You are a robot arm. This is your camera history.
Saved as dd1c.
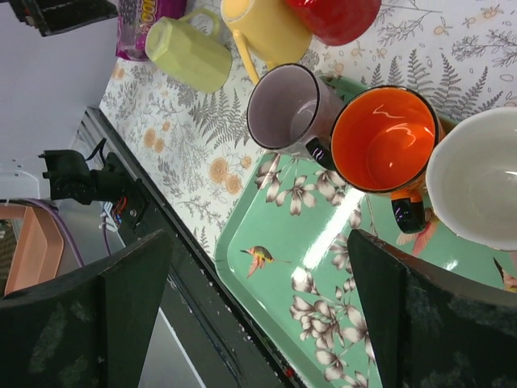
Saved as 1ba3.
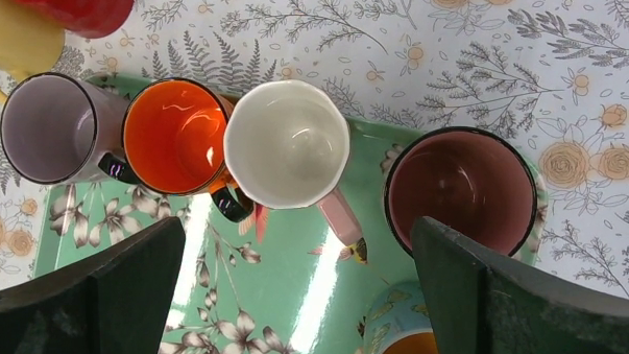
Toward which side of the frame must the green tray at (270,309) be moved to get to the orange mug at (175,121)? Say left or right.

left

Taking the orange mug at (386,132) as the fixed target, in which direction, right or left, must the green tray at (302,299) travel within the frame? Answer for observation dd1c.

right

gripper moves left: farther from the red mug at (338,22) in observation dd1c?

yes

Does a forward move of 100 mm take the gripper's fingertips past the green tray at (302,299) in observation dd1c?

yes

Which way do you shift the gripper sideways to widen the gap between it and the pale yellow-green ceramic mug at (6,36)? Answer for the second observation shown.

right

